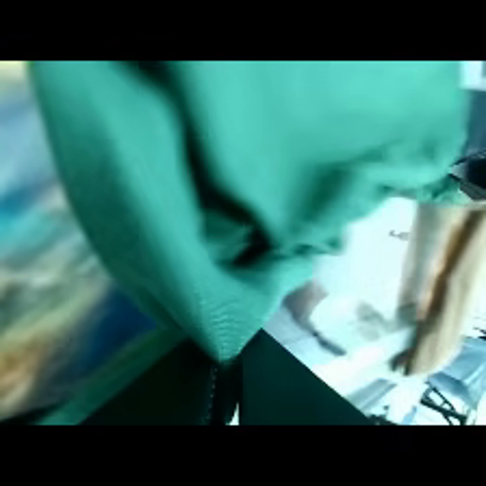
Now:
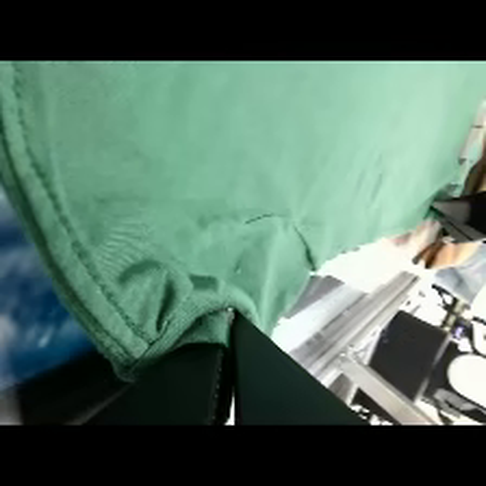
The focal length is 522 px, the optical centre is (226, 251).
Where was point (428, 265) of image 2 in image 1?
[407, 372]
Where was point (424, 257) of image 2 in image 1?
[402, 364]
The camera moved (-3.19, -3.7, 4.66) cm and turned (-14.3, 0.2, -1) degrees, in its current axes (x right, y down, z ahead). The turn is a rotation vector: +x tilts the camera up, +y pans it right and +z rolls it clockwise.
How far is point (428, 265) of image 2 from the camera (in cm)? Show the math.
Match in image 1: (407, 372)
Lens distortion: small
Corrected for the turn = (407, 372) rotated by (14.3, -0.2, 1) degrees = (399, 243)
Disparity in x = 399 - 428 = -29 px
Pixels from centre = 399 - 226 = 173 px
Depth = (focal length × move right - pixels from centre × move ahead) / disparity = (522 × (-3.19) - 173 × 4.66) / (-29) = (-1665.18 - 806.18) / (-29) = -2471.36 / (-29) = 85.2 cm
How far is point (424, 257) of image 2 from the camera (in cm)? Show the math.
Match in image 1: (402, 364)
Lens distortion: small
Corrected for the turn = (402, 364) rotated by (14.3, -0.2, 1) degrees = (395, 235)
Disparity in x = 395 - 424 = -29 px
Pixels from centre = 395 - 226 = 169 px
Depth = (focal length × move right - pixels from centre × move ahead) / disparity = (522 × (-3.19) - 169 × 4.66) / (-29) = (-1665.18 - 787.54) / (-29) = -2452.72 / (-29) = 84.6 cm
